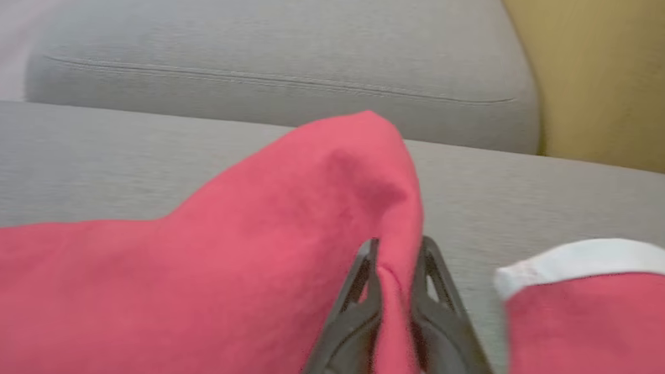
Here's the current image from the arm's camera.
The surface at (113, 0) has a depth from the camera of 49 centimeters.
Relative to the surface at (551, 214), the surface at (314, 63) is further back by 19 centimeters.
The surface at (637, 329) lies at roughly 13 centimeters from the camera.
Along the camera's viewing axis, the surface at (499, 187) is 26 centimeters out.
